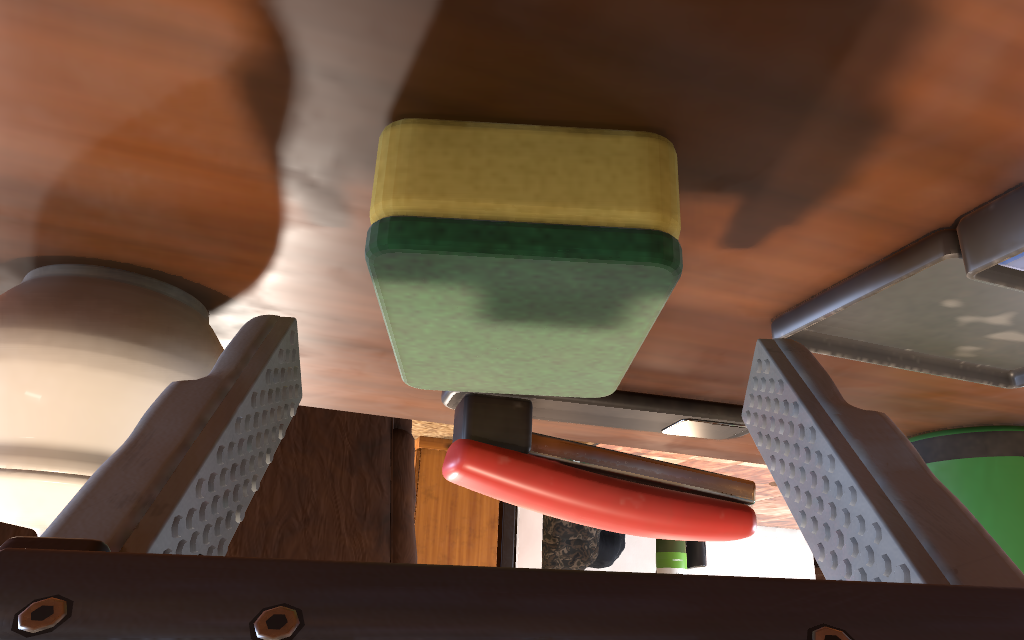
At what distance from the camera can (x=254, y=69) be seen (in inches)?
5.80

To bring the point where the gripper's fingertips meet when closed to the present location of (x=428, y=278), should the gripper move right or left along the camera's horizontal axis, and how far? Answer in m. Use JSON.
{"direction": "left", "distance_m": 0.020}

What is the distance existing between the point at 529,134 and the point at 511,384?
0.289 feet

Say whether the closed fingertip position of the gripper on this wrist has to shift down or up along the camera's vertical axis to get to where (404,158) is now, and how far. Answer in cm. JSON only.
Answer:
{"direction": "up", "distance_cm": 4.3}

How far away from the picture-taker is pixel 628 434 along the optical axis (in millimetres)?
402

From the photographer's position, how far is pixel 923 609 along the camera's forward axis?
0.073 m

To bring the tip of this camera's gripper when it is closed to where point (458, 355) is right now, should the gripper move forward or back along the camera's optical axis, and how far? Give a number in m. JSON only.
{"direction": "forward", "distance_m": 0.037}

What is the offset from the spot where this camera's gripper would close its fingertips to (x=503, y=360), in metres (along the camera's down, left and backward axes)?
(0.001, 0.005, -0.040)

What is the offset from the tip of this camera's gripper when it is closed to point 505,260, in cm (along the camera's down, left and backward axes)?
(-2.2, 0.4, 1.5)

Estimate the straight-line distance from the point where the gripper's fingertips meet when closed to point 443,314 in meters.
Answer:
0.025

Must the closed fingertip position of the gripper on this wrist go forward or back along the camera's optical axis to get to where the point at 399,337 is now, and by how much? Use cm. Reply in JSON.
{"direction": "forward", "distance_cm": 2.7}

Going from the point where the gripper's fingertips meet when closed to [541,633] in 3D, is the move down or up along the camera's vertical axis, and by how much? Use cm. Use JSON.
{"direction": "down", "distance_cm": 1.8}

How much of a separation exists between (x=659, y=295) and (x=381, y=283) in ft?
0.195

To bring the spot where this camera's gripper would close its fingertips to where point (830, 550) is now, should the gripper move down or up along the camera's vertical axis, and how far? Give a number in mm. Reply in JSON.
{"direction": "down", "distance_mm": 27}

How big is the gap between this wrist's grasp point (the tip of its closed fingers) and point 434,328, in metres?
0.031

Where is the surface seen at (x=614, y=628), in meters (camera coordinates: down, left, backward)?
(0.028, -0.009, -0.069)

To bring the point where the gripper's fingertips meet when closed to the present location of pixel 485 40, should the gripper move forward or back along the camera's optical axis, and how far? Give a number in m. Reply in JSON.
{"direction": "back", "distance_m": 0.026}

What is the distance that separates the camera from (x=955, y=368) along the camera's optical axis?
0.273m

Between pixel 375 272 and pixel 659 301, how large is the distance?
6.1 cm

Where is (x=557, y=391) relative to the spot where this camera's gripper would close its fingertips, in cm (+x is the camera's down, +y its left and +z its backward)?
(1.1, -1.1, -6.4)
